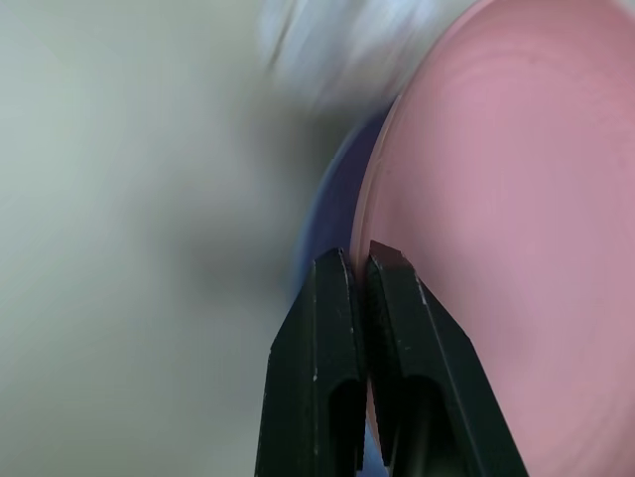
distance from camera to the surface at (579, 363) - 17 centimeters.
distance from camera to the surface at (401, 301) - 7 centimeters.
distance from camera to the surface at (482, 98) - 14 centimeters.
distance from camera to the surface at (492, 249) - 14 centimeters.
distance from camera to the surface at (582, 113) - 16 centimeters.
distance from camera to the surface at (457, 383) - 6 centimeters.
